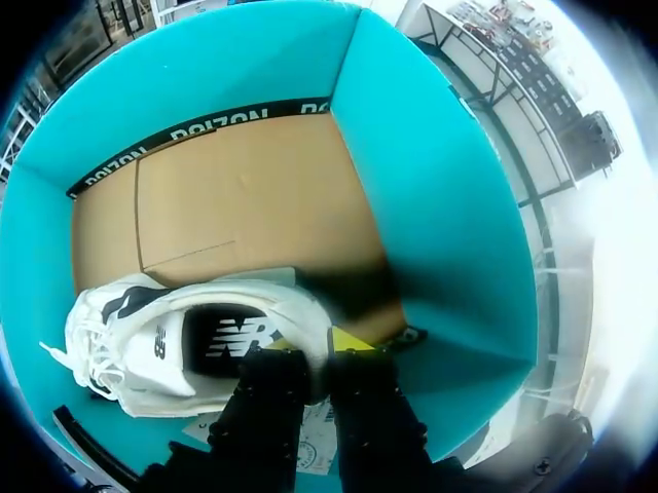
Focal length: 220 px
[request] Give the 3D distance separating the teal walls located at (442,205) and pixel (199,281). Reply in plain English.
[reply] Straight line: 0.208m.
[request] Which sits in front relative to the camera, pixel (194,135) or the teal walls located at (442,205)? Reply in plain English.
[reply] That would be the teal walls located at (442,205).
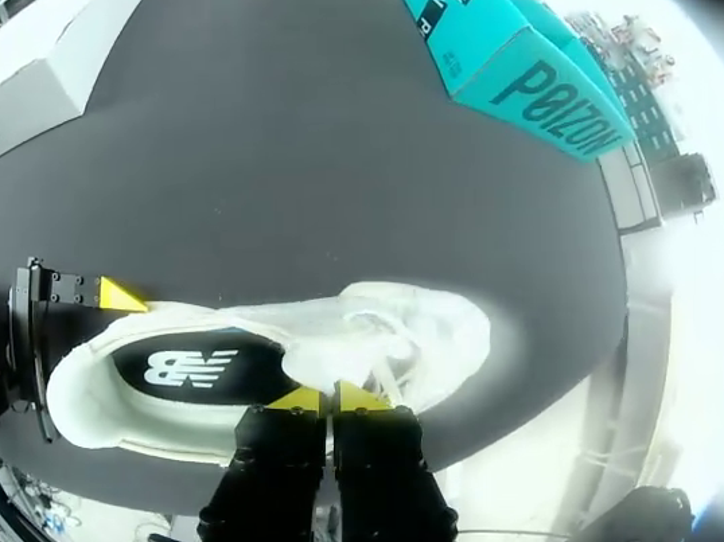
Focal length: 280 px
[request] Give the 3D distance separating pixel (517,94) and pixel (377,160). Reply in plain English.
[reply] Straight line: 0.229m.
[request] Which sits in front relative to the camera, pixel (455,225) or pixel (334,221)? Reply in plain English.
[reply] That would be pixel (334,221).
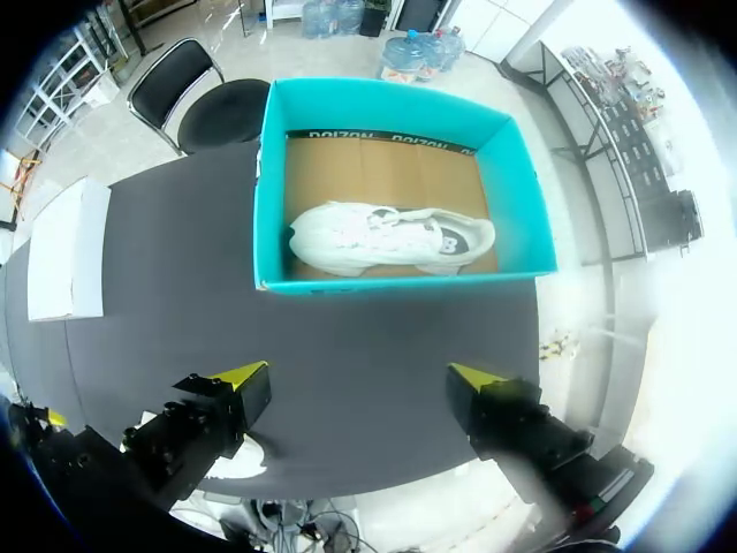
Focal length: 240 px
[request] Give the 3D distance separating pixel (331,171) and the shoebox located at (392,282). Reply in plain English.
[reply] Straight line: 0.257m.
[request] Which sits in front relative to the camera, the shoebox located at (392,282) or the table located at (380,334)? Reply in plain English.
[reply] That would be the shoebox.
